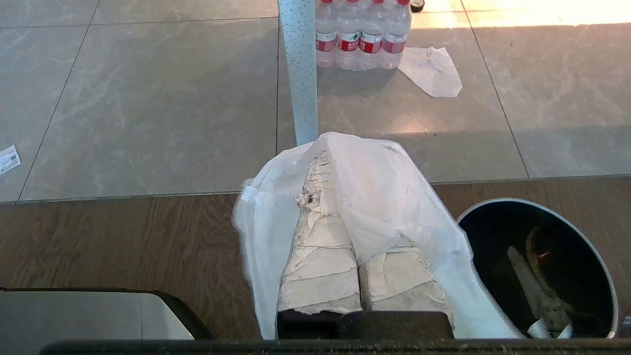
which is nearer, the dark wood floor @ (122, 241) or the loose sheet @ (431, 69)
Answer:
the dark wood floor
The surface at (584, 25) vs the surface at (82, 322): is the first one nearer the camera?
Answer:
no
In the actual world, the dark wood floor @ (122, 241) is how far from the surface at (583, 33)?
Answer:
about 1.456m
